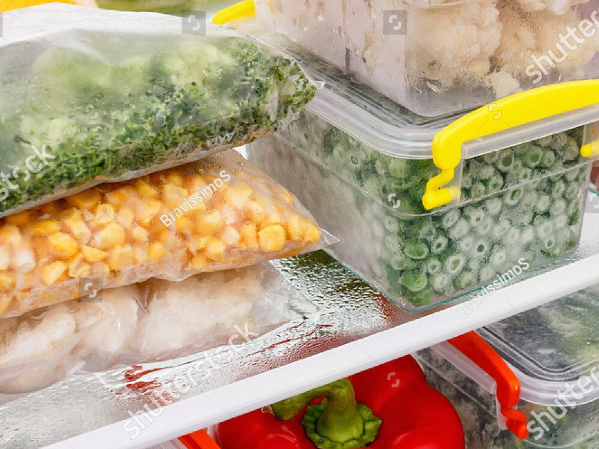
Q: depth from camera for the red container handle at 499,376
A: 66.2 cm.
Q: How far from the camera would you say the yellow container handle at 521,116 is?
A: 58.0 cm.
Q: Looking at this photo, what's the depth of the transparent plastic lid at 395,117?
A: 58.3 cm.
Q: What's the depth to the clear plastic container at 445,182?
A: 57.5 cm.
